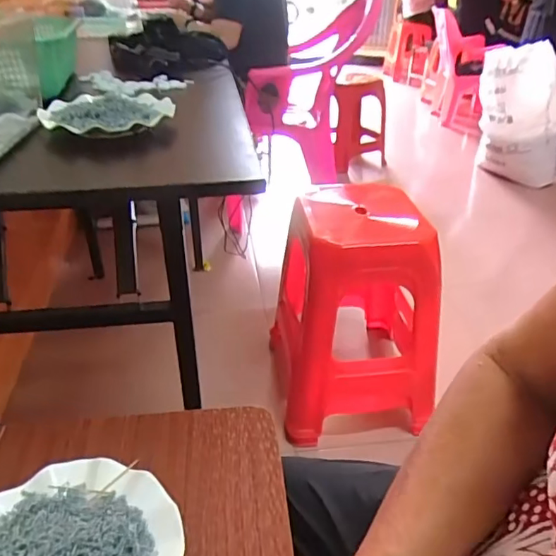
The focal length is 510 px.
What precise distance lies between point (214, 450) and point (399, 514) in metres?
0.277

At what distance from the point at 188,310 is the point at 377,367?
504 mm

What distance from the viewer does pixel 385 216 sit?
106.1cm

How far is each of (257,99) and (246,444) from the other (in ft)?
5.006

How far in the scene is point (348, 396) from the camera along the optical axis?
1135 millimetres

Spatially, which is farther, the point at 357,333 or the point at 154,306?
the point at 357,333

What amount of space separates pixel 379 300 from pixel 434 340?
394mm

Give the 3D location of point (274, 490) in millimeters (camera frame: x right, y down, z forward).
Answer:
(-3, 204, 496)

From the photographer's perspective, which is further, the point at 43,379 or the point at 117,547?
the point at 43,379

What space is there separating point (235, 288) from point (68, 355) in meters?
0.714

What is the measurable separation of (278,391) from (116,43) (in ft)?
3.490

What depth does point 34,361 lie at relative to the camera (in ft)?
4.636

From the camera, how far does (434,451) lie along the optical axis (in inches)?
12.48

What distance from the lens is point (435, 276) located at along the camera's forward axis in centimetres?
106.0

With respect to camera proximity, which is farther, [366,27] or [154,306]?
[366,27]

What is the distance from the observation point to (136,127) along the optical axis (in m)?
0.705

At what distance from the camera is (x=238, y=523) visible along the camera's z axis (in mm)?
463

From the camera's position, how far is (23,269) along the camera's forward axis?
1799 mm

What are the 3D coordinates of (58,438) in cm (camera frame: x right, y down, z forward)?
(-22.6, 16.5, 53.0)

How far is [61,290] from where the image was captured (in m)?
1.901

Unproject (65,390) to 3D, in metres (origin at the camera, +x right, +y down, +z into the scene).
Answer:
(-0.610, 0.323, 1.475)

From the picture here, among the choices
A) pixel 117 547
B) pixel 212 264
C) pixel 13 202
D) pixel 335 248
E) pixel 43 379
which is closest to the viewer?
pixel 117 547

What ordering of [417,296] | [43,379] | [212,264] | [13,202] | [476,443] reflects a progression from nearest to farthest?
[476,443], [13,202], [417,296], [43,379], [212,264]
